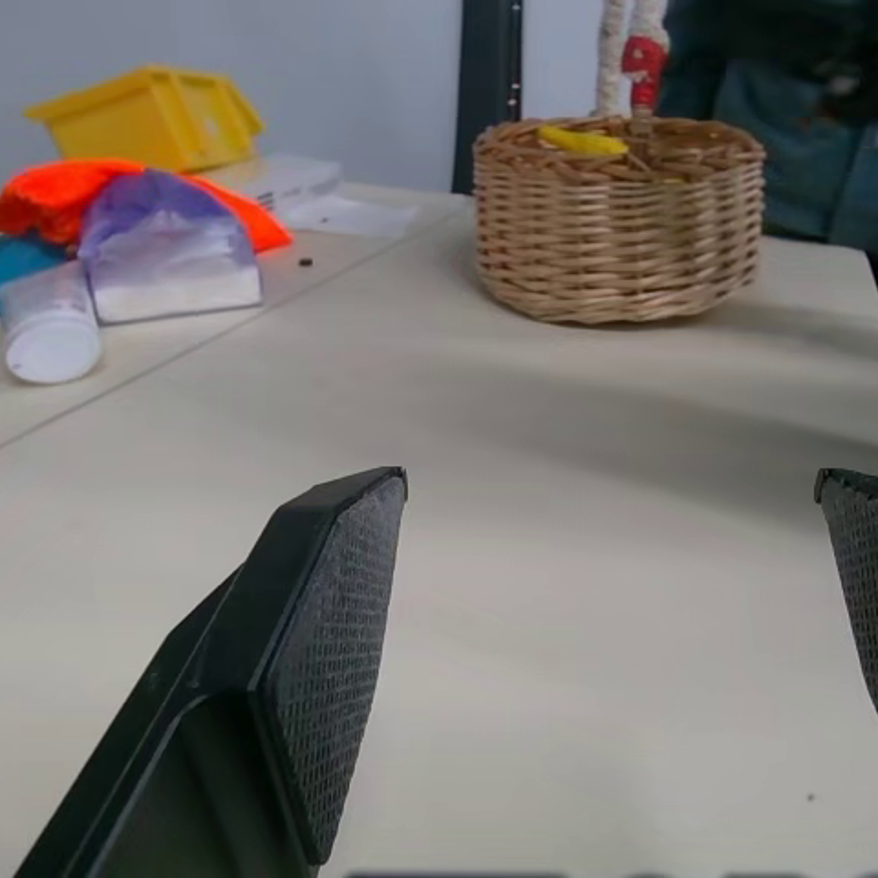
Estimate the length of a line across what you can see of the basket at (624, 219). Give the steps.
Real size: about 17.8 cm
Edge pixels: (529, 119), (709, 308)
Size in pixels = sqrt((709 - 529)^2 + (308 - 119)^2) = 261 px
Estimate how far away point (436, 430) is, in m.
0.328
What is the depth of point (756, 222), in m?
0.469
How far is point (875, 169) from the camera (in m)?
0.718
